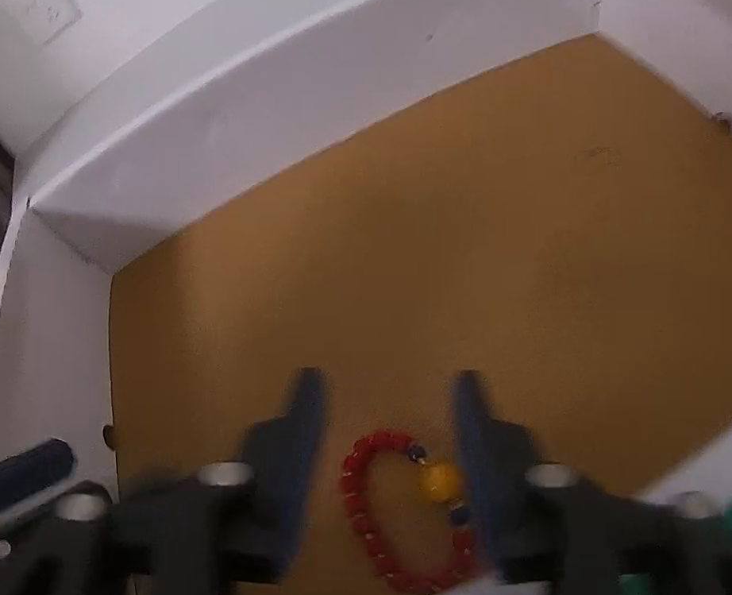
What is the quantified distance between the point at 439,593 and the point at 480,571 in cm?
2.0

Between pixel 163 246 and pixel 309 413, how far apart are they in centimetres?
29.4

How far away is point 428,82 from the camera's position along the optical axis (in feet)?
1.067

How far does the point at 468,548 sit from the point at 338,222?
20.2 cm

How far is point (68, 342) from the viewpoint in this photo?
0.904 ft

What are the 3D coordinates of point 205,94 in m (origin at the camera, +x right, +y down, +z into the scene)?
(-0.102, -0.124, 0.273)

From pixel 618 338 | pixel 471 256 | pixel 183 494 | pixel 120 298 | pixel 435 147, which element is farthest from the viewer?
pixel 120 298

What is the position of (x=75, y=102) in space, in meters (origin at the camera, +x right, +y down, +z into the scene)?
(-0.479, -0.302, 0.642)

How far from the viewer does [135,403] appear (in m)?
0.282

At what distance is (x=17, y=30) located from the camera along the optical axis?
50.9 centimetres

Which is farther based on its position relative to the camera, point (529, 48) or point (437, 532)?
point (529, 48)

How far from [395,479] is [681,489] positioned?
0.139 m

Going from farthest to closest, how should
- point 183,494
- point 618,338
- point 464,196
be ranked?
point 464,196 → point 618,338 → point 183,494

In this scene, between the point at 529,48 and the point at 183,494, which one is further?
the point at 529,48

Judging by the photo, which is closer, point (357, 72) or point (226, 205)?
point (357, 72)

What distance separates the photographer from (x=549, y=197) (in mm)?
259

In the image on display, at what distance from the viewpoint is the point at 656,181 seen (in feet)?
0.787

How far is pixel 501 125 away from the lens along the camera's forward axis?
300 millimetres

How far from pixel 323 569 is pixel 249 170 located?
262 millimetres

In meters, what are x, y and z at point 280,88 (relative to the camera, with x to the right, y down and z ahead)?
(-0.056, -0.133, 0.290)

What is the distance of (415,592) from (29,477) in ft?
0.542

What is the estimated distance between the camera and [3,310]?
0.225 metres

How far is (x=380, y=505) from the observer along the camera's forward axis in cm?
20.6
